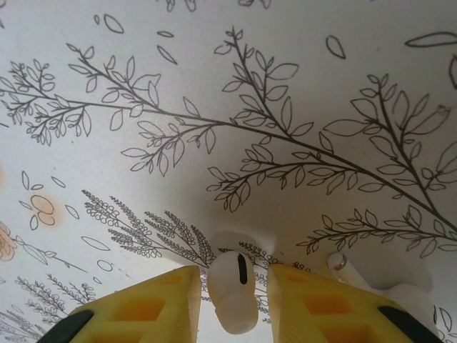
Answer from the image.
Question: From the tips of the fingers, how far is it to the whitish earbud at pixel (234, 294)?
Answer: 8 mm

